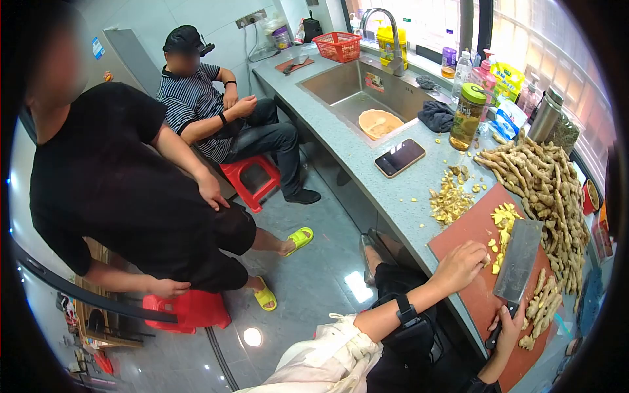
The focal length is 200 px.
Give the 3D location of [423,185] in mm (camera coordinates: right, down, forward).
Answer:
(275, -16, 459)

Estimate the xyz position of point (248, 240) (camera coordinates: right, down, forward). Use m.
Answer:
(-0.298, 0.217, 0.844)

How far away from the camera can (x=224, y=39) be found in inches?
45.09

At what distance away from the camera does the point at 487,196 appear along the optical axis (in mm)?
382

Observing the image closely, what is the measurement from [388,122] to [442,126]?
366 millimetres

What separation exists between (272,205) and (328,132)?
0.976 metres

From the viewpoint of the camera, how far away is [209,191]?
596 mm

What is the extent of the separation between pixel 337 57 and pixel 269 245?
1.143 meters

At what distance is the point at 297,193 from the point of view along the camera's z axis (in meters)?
1.401

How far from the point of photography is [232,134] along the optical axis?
1.009 m

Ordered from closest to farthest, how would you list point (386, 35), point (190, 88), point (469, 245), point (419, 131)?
point (469, 245), point (419, 131), point (386, 35), point (190, 88)

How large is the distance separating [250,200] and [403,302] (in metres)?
1.303

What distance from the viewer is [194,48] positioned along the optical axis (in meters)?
0.641

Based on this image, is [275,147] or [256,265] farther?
[256,265]

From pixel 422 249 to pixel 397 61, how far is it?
71.2 cm

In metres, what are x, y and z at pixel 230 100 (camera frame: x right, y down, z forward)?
(-0.459, -0.491, 0.932)

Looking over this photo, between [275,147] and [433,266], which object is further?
[275,147]

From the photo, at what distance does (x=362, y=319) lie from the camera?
0.318m

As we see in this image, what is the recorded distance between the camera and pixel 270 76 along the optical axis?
104.4cm

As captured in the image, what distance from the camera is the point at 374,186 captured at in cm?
49.6

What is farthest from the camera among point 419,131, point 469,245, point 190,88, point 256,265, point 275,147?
point 256,265

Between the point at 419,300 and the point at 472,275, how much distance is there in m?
0.121
